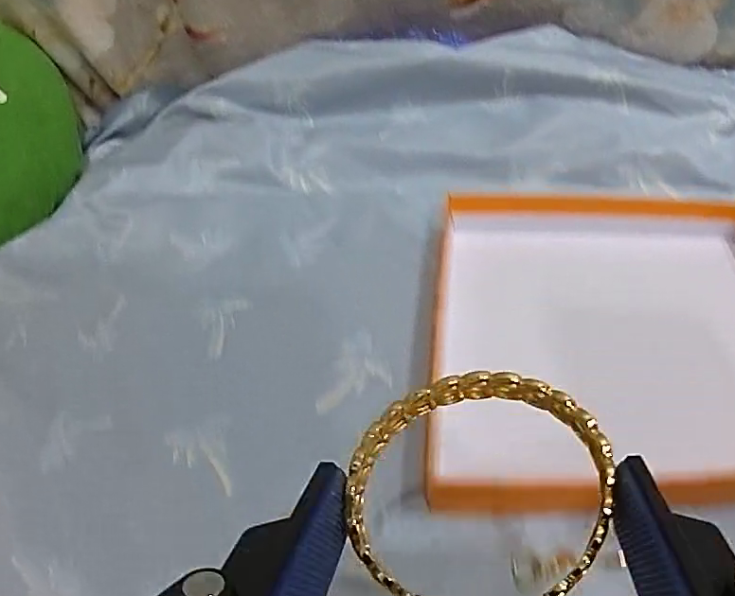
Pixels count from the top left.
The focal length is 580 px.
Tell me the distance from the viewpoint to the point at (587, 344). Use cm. 30.3
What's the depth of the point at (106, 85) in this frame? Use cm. 55.7
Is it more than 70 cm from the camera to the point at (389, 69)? No.
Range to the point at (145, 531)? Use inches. 9.9
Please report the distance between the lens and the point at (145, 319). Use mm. 365
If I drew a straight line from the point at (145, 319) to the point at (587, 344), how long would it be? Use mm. 274
